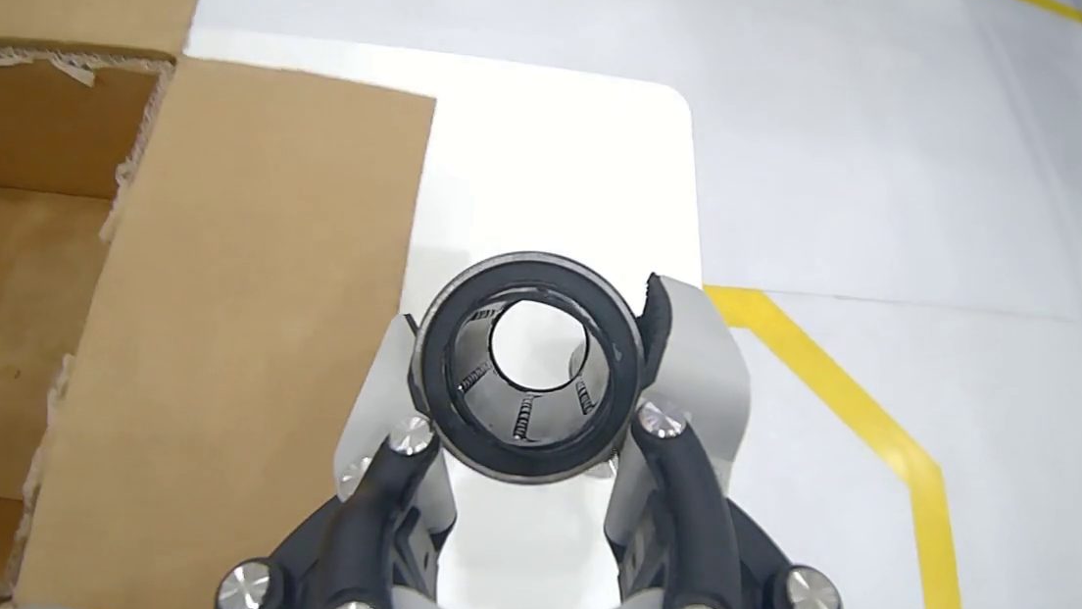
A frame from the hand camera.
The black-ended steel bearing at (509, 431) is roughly 4.8 cm across.
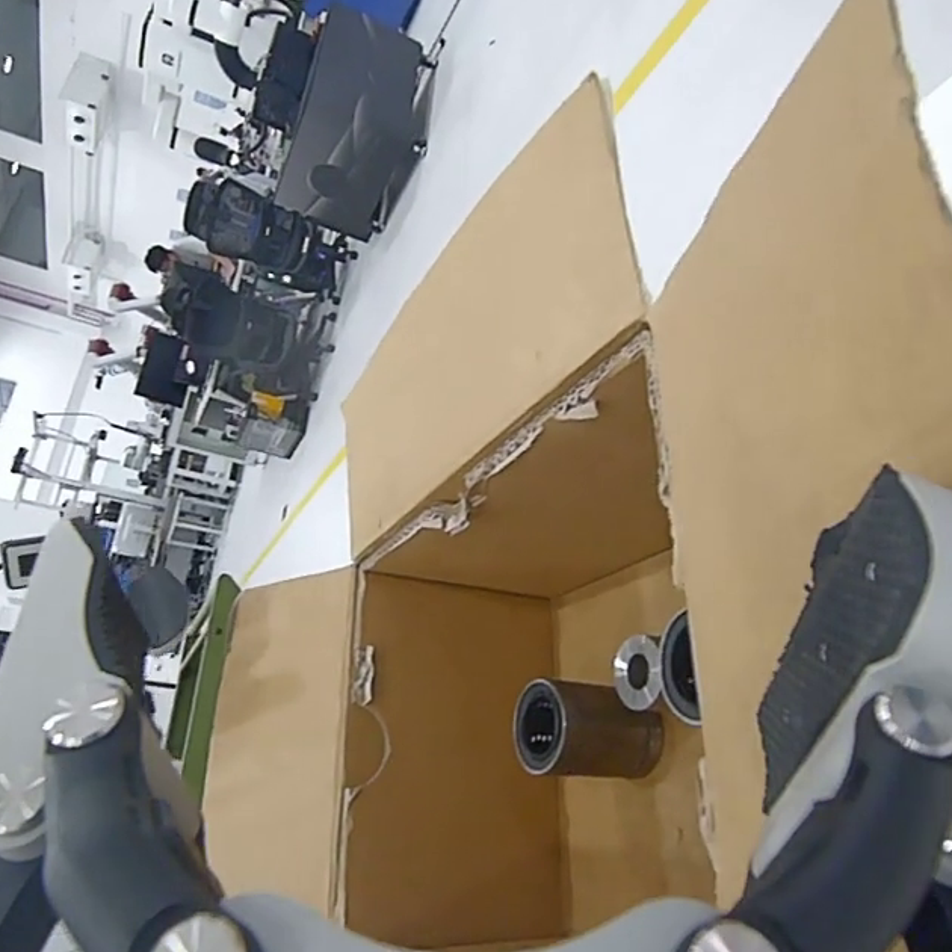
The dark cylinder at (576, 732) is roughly 5.3 cm across.
